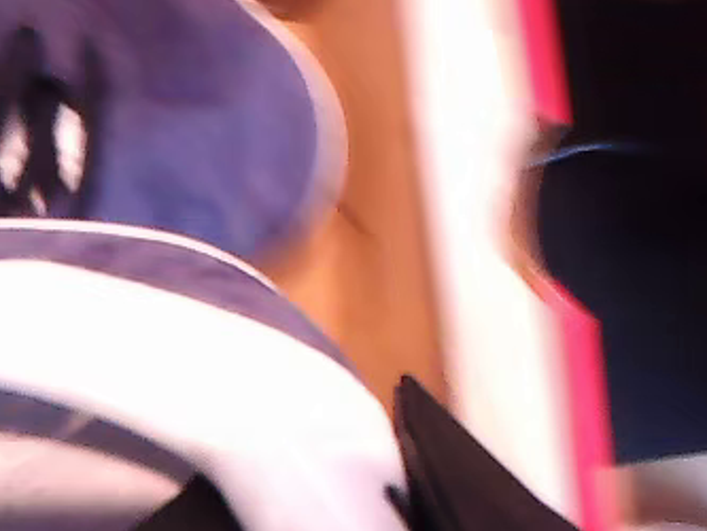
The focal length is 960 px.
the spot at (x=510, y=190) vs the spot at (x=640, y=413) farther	the spot at (x=640, y=413)
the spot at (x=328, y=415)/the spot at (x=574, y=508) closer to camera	the spot at (x=328, y=415)
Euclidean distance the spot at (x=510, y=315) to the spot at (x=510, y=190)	30 mm
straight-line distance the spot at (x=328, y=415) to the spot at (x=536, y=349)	126 mm
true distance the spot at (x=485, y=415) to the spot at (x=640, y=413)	153 mm
